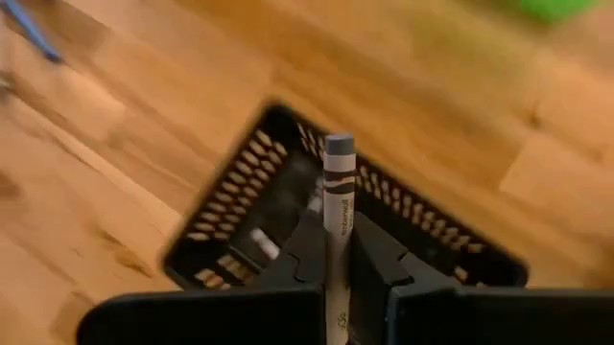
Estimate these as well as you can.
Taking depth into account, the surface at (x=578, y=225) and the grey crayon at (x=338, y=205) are 19.0 centimeters apart.
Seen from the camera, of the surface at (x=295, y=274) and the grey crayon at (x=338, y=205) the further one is the grey crayon at (x=338, y=205).
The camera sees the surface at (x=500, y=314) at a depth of 3.5 centimeters.
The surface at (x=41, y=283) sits 23.9 centimeters from the camera.
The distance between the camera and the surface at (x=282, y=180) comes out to 21.3 centimeters.
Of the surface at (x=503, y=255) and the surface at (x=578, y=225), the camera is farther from the surface at (x=578, y=225).
